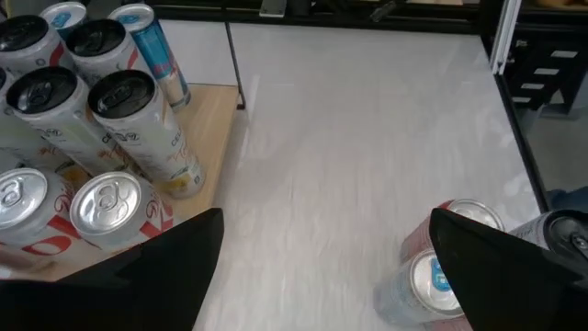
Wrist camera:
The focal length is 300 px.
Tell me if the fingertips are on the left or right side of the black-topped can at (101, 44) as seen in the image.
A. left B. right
B
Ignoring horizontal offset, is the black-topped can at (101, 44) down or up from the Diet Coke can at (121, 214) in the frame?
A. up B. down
A
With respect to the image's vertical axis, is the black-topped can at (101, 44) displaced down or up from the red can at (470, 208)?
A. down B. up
B
